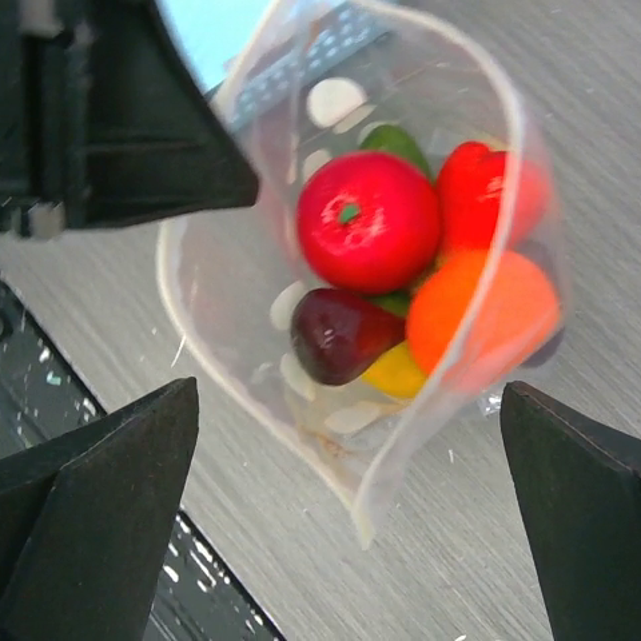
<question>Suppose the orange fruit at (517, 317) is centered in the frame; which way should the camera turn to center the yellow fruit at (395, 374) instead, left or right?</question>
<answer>Left</answer>
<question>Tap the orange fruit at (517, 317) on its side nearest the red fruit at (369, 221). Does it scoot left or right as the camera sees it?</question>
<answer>Right</answer>
